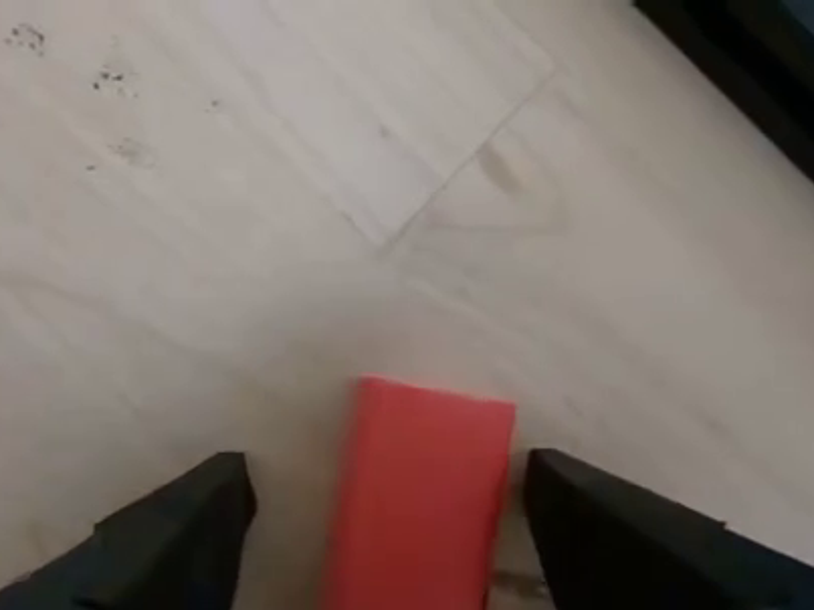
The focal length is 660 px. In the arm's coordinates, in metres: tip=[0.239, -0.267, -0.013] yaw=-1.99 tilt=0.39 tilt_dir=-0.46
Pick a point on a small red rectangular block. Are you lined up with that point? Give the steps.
Small red rectangular block: at (427, 455)
Where the gripper would land: (387, 478)
Error right in the image ≈ 0.004 m
Error up in the image ≈ 0.005 m
Image right, in the arm's axes = (cos(yaw), sin(yaw)) = (cos(-1.99), sin(-1.99)) = (-0.407, -0.913)
Image up, in the arm's axes = (-sin(yaw), cos(yaw)) = (0.913, -0.407)
Move = error right × image right + error up × image up = 0.004 × (-0.407, -0.913) + 0.005 × (0.913, -0.407) = (0.003, -0.006) m
Target = tip + move = (0.239, -0.267) + (0.003, -0.006) = (0.242, -0.273) m
Length of the move = √(0.003² + (-0.006)²) = 0.007 m
Lined up (within 0.02 m)? 0.007 < 0.02, so yes
